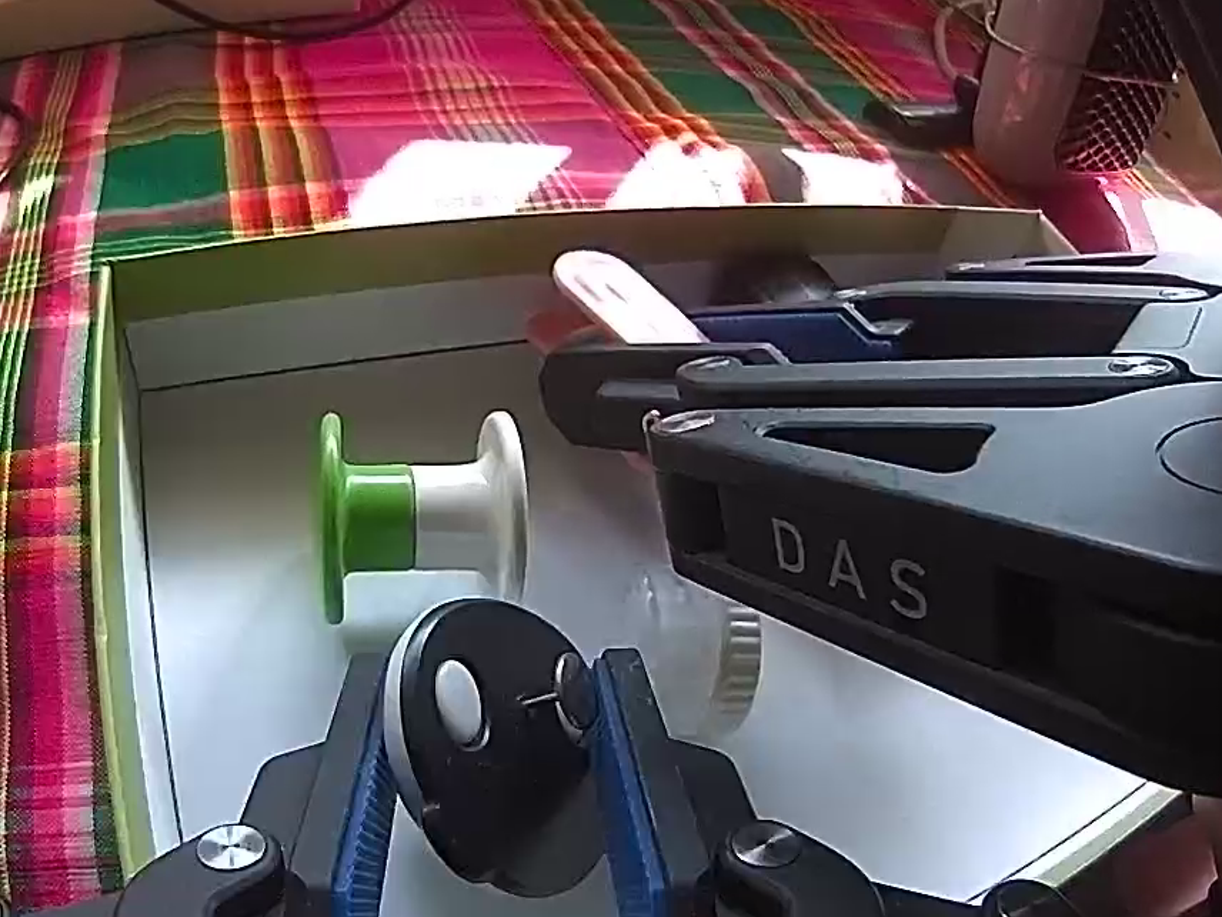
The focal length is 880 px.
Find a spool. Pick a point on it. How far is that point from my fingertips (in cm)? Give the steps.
Where the fingertips would meet: pixel (489, 682), depth ≈ 13.1 cm
Spool: pixel (384, 517), depth ≈ 13.0 cm
Forward = object depth − fingertip depth = 13.0 − 13.1 = -0.1 cm
Right of the fingertips ≈ -1.5 cm
Down from the fingertips ≈ -2.5 cm
Distance = √(forward² + right² + down²) = √((-0.1)² + (-1.5)² + (-2.5)²) = 2.9 cm
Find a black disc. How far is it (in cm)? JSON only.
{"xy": [503, 807], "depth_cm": 10.3}
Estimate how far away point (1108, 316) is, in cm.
10.4
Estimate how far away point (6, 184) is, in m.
0.22
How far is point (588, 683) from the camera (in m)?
0.12
